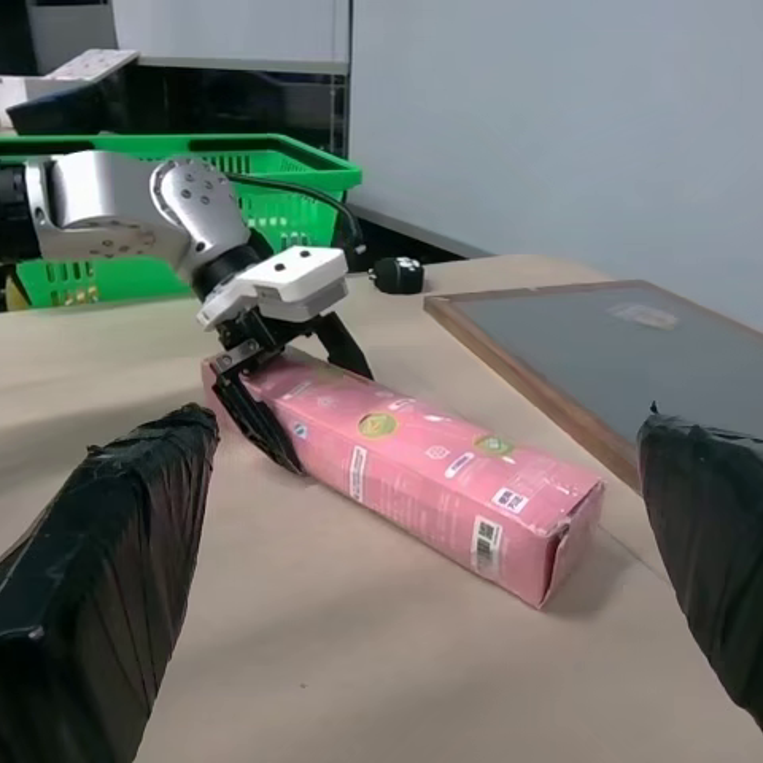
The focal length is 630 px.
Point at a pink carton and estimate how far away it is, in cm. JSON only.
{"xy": [512, 512], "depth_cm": 28.9}
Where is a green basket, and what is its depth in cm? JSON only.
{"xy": [290, 218], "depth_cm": 69.2}
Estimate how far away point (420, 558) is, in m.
0.31
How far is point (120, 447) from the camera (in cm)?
8.0
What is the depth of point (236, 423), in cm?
38.7
